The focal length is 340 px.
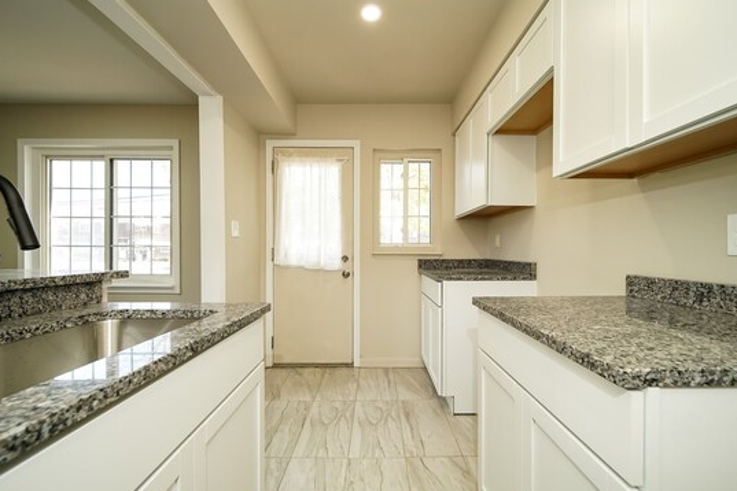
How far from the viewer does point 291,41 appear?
233 centimetres

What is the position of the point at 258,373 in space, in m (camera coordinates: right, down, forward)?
(-0.41, 0.48, 1.28)

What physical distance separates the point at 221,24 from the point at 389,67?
1.34m

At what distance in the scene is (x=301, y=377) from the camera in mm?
2964

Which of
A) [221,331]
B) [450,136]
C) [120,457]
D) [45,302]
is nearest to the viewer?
[120,457]

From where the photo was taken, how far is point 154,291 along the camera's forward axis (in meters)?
3.34

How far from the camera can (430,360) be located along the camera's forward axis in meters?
2.65

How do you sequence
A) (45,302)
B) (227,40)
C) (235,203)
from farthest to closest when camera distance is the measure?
(235,203), (227,40), (45,302)

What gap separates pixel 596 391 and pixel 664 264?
0.81m

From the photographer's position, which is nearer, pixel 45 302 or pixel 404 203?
pixel 45 302

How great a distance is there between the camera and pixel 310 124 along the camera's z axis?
3.26 meters

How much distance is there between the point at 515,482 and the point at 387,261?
7.52 ft

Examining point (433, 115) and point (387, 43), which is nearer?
point (387, 43)

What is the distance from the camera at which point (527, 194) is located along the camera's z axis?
7.21ft

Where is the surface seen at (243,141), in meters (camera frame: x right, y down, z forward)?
(-1.02, -0.84, 2.84)

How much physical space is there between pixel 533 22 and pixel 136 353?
1.91 meters

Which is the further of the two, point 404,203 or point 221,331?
point 404,203

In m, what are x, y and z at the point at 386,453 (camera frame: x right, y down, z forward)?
(0.10, 1.13, 1.84)

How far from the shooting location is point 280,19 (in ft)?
6.89

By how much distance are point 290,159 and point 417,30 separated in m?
1.57

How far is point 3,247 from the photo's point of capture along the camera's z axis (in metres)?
3.40

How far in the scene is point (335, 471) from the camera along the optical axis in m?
1.71

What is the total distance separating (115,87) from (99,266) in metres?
1.70
